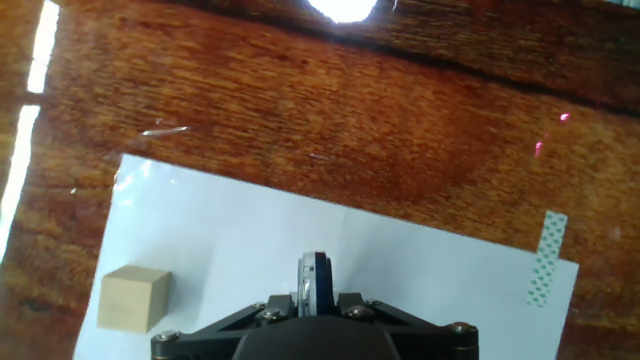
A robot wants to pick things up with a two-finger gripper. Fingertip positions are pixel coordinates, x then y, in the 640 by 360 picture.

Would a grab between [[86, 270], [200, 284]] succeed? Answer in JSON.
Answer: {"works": true}

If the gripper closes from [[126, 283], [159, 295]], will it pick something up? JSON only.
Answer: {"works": false, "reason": "too_narrow"}

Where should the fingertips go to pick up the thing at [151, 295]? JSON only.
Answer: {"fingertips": [[98, 271], [187, 307]]}

